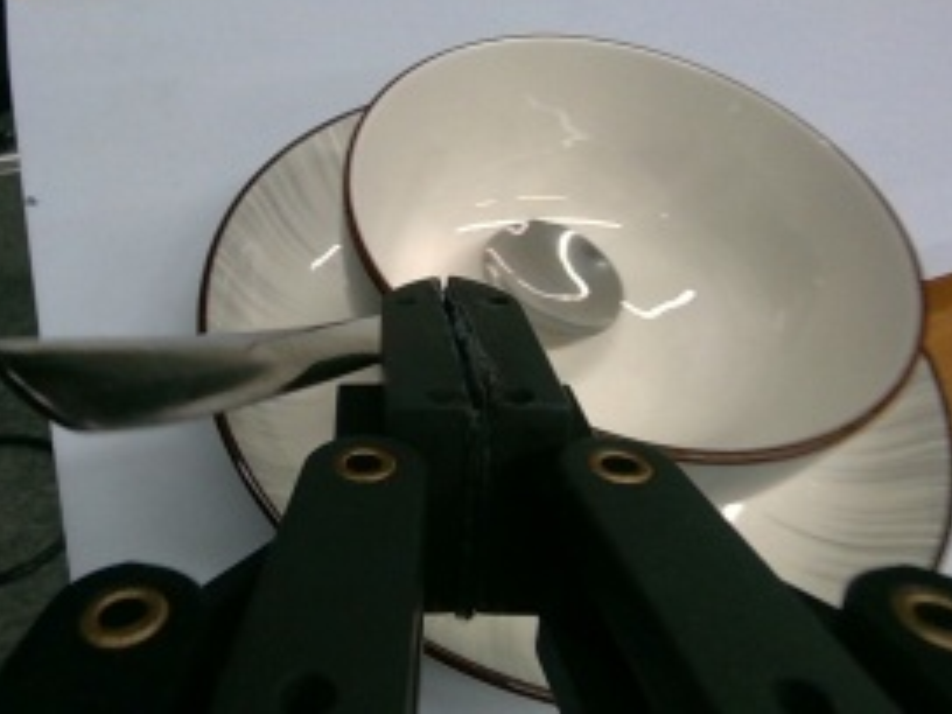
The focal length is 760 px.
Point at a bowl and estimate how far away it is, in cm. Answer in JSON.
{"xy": [575, 131], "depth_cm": 19.4}
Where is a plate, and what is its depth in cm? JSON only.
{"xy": [855, 516], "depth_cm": 17.5}
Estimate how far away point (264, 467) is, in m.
0.16
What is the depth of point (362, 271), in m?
0.12
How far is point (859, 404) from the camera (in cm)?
13.0
